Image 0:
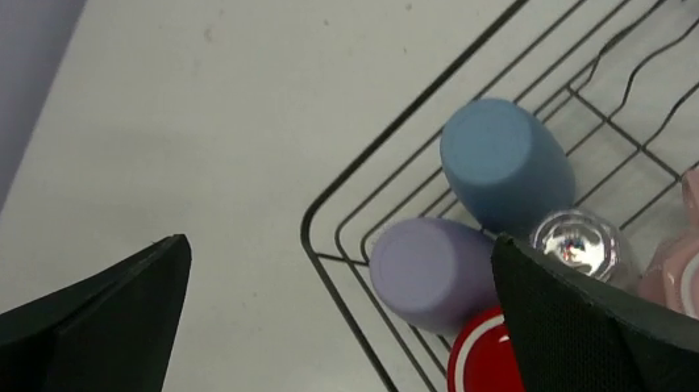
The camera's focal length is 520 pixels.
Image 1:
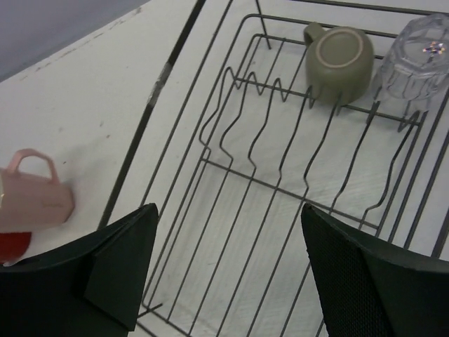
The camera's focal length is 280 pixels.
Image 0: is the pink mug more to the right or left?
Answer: right
